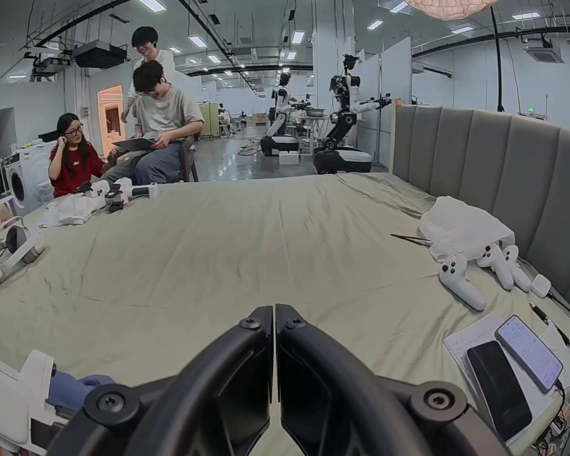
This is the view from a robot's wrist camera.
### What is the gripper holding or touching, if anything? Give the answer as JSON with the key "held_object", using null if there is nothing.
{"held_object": null}

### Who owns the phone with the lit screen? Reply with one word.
Unknown

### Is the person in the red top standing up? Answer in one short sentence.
No, the person in the red top is sitting or crouching low.

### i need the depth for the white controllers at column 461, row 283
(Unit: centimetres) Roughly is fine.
35 cm

